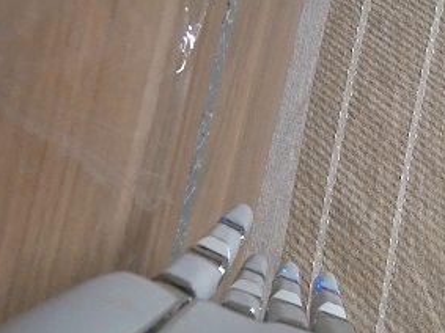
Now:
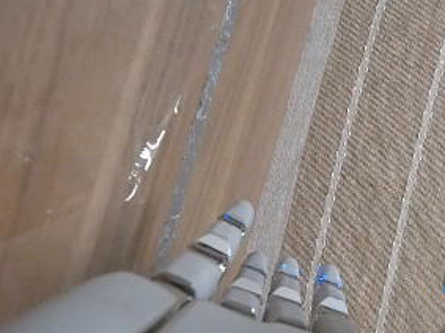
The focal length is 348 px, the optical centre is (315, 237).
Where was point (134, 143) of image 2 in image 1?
[182, 19]
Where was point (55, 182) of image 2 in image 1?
[131, 25]
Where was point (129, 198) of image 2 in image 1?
[178, 75]
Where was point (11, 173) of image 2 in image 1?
out of view
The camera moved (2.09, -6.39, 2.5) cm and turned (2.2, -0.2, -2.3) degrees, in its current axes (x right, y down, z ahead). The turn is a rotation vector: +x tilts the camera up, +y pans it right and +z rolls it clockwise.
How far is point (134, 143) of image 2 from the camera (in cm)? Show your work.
Match in image 1: (182, 19)
Lens distortion: small, but non-square pixels can throw off triangulation
Depth by eye: about 17.2 cm
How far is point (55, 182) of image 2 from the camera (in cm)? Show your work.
Match in image 1: (131, 25)
Lens distortion: small, but non-square pixels can throw off triangulation
Depth by eye: about 13.0 cm
